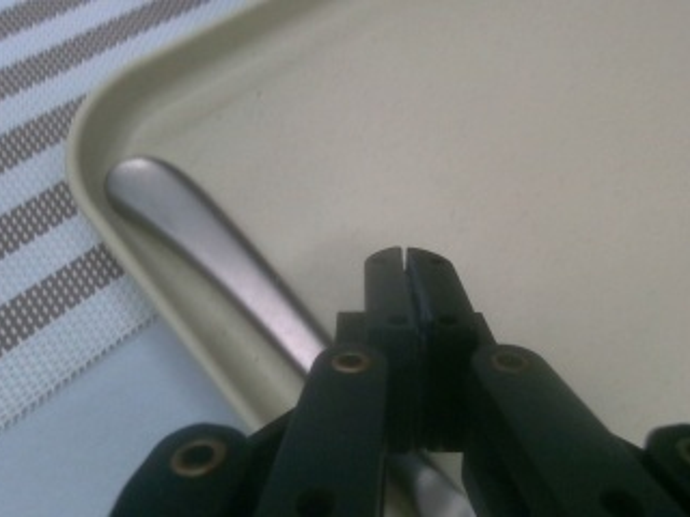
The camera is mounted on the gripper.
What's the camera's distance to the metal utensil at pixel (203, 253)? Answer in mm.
122 mm

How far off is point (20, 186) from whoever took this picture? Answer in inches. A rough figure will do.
5 in

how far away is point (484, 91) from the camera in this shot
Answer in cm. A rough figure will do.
15 cm

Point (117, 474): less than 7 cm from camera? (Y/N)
N

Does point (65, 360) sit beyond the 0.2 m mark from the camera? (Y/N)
N

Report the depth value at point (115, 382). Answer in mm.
111 mm

